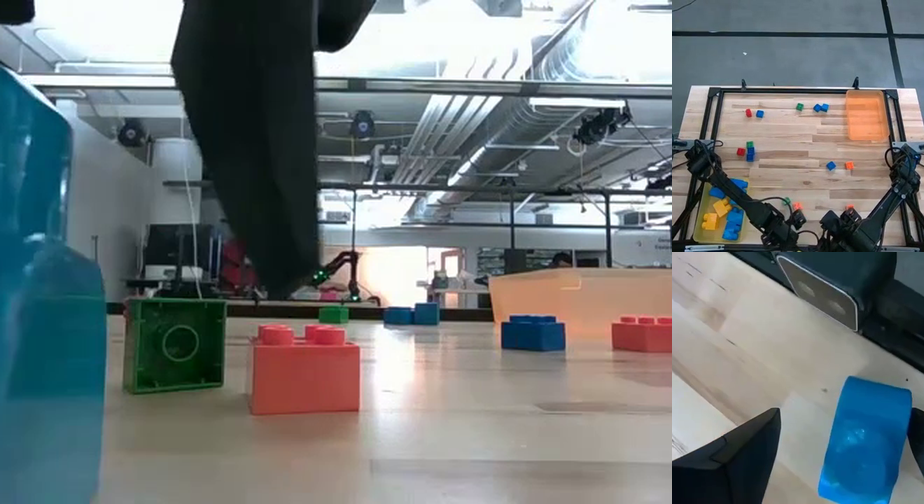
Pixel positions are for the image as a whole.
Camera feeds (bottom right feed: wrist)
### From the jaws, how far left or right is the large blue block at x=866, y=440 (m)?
Right 0.006m

